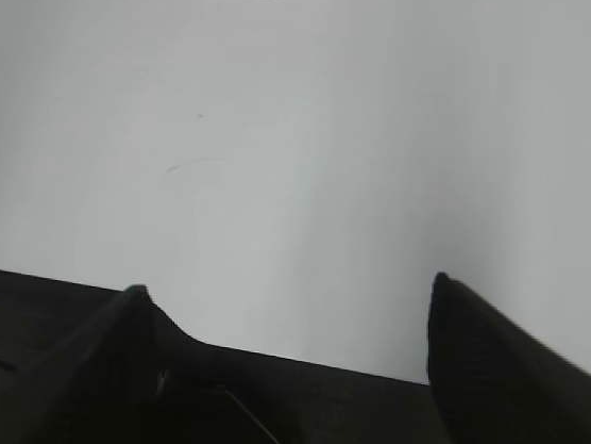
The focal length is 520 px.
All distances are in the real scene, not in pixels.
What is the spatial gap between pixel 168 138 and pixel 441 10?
9.49 inches

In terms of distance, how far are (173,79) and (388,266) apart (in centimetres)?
22.1

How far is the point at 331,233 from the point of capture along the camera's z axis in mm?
376

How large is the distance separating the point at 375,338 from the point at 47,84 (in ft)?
1.047

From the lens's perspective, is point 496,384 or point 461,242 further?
point 461,242

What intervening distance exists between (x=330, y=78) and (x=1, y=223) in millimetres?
269

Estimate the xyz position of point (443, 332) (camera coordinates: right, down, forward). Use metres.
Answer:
(0.031, 0.023, 0.112)

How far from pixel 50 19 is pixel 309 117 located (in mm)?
232

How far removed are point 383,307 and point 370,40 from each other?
0.210 meters

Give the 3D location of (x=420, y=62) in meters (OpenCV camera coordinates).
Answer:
(0.098, -0.125, 0.407)

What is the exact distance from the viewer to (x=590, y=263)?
0.363 metres

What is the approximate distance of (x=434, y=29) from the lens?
16.29 inches

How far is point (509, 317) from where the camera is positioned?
1.171ft

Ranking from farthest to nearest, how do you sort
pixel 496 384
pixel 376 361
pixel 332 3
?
pixel 332 3, pixel 376 361, pixel 496 384

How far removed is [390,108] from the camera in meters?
0.399

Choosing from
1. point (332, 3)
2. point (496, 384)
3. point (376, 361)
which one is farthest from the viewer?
point (332, 3)

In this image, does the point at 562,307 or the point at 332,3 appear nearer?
the point at 562,307

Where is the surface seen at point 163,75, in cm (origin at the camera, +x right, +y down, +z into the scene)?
(-10.5, -11.7, 41.3)

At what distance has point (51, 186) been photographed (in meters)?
0.393

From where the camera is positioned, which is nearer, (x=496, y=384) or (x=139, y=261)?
(x=496, y=384)

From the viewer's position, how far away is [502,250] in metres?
0.368

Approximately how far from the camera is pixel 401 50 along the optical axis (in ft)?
1.347

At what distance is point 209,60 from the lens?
0.415 metres
